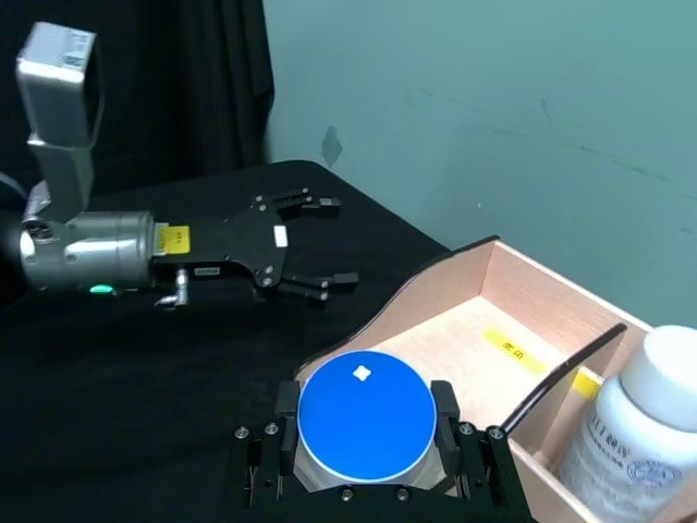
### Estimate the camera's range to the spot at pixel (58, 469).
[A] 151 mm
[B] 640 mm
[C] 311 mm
C

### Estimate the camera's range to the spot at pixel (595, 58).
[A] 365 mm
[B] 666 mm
A

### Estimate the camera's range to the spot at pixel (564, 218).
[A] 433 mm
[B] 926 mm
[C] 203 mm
A

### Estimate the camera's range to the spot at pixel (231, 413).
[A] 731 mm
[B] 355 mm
B

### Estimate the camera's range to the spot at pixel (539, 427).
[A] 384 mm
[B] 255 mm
B

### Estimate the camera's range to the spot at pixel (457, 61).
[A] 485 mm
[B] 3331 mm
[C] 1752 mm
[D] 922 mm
A

